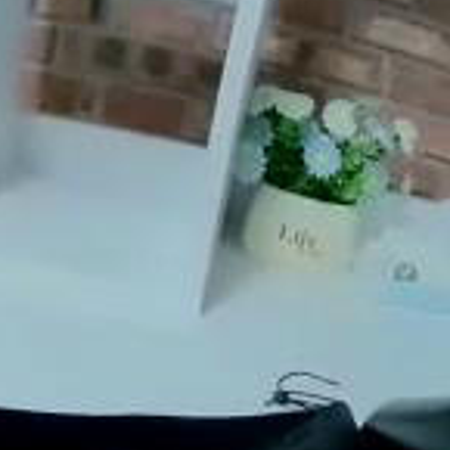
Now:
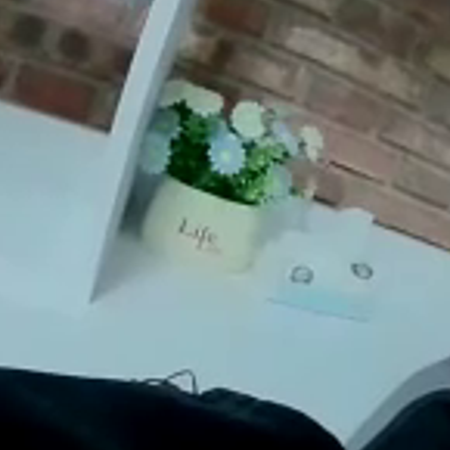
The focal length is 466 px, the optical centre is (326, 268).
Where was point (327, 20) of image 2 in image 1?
[406, 8]
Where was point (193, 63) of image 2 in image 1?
[277, 67]
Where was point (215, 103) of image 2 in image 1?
[306, 106]
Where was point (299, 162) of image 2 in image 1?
[394, 157]
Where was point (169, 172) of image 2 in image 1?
[265, 179]
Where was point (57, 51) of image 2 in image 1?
[141, 69]
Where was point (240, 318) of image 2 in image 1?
[347, 320]
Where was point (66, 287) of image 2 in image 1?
[172, 301]
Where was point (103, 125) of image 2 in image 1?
[198, 139]
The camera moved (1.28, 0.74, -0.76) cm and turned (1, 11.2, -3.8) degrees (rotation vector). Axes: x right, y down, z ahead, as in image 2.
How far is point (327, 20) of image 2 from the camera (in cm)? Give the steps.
Match in image 1: (406, 8)
Lens distortion: too large to triangulate
Depth ≈ 57.4 cm
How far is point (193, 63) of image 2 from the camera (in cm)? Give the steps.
Match in image 1: (277, 67)
Lens distortion: too large to triangulate
Depth ≈ 55.9 cm
